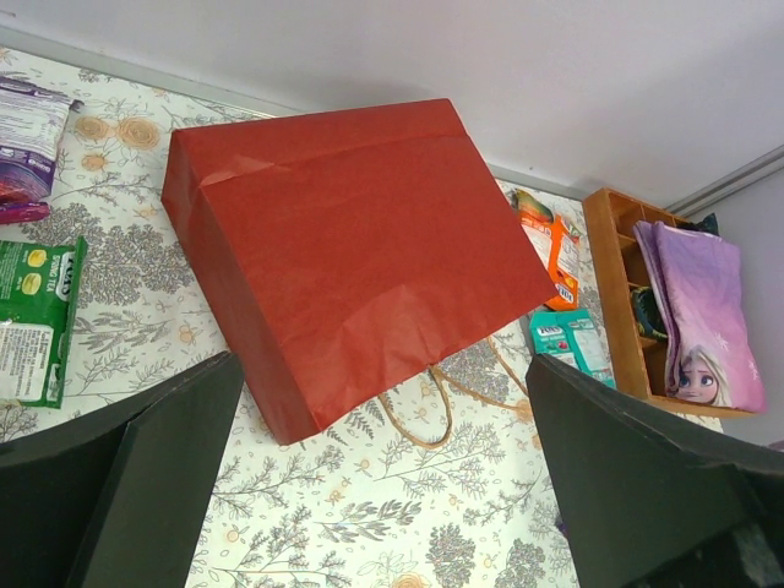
[request] For the shortest reach from an image edge to the teal packet @ (565, 336), should the arm enter from the right or left edge?
[reply] right
[request] Working right-to-left across the frame, which of the green packet @ (39, 275) and the teal packet @ (565, 336) gets handled last, the green packet @ (39, 275) or the teal packet @ (565, 336)?
[reply] the green packet
[request] If they were exactly equal in size, which would fill more of the frame: the green packet @ (39, 275) or the teal packet @ (565, 336)?
[reply] the green packet
